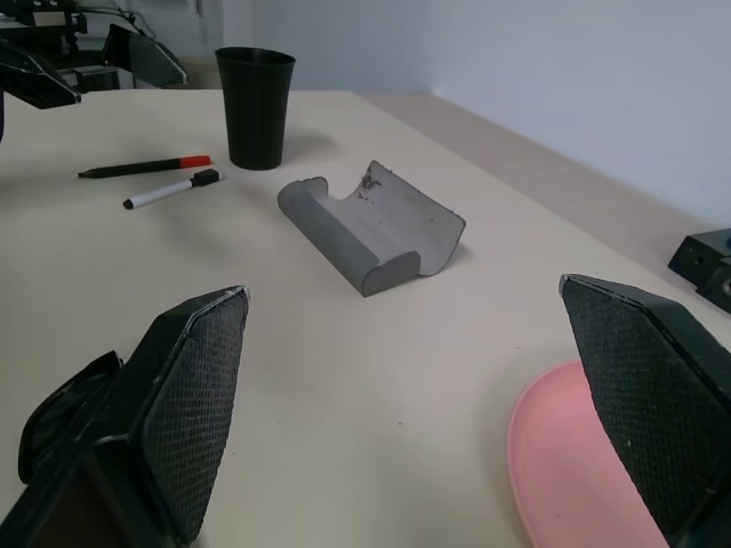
The Euclidean distance from the surface at (274, 216) to the surface at (283, 250) measures 5.7 centimetres.
The estimated depth of the surface at (283, 250) from the camera is 38.6 centimetres.
In this image, the depth of the surface at (255, 234) is roughly 40.1 centimetres.
Between the surface at (242, 222) and the surface at (334, 501), the one closer to the camera is the surface at (334, 501).
The z-distance from the camera to the surface at (274, 216) is 42.9 centimetres.
